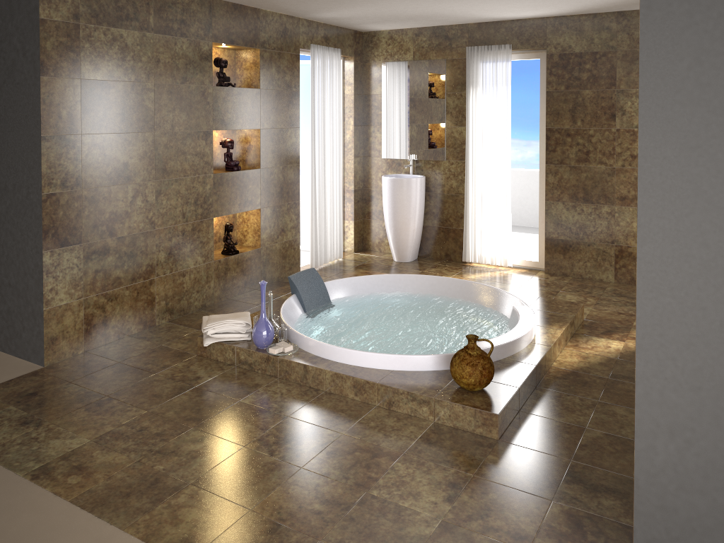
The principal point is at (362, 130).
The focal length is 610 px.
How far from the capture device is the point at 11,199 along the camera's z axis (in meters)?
3.91

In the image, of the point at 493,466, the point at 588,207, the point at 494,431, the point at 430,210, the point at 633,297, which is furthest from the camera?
the point at 430,210

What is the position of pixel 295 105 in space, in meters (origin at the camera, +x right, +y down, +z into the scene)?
(-0.65, -0.24, 5.90)

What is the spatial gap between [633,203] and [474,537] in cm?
398

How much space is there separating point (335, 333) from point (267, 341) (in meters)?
0.56

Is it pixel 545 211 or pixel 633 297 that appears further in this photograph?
pixel 545 211

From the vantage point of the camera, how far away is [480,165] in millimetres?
6245

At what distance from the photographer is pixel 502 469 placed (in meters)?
2.67

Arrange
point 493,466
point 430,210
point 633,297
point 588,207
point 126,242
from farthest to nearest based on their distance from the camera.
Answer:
1. point 430,210
2. point 588,207
3. point 633,297
4. point 126,242
5. point 493,466

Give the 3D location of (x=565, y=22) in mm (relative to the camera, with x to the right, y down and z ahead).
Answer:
(1942, -1035, 5817)

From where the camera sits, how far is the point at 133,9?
4.29m

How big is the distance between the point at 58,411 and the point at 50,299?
81 cm

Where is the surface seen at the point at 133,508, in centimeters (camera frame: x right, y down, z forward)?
(-90, 149, 241)

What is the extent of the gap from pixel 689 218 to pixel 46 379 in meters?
3.53

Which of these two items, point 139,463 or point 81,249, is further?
point 81,249

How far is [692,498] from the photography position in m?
1.95

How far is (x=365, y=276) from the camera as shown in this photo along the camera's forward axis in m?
5.10

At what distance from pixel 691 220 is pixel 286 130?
14.0 feet

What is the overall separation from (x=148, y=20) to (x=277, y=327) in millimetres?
2333

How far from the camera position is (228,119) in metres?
5.12

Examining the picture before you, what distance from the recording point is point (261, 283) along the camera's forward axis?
12.3ft

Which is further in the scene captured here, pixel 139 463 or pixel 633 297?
pixel 633 297

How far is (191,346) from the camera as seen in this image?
4092mm
